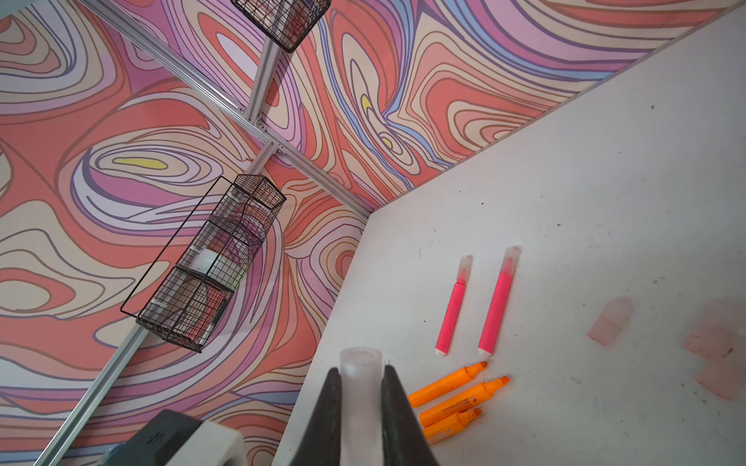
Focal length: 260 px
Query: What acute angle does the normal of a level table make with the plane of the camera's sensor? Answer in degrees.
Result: 22
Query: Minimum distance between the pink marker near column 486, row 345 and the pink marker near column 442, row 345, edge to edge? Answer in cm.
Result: 4
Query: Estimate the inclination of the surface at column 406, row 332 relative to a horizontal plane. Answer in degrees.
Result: 0
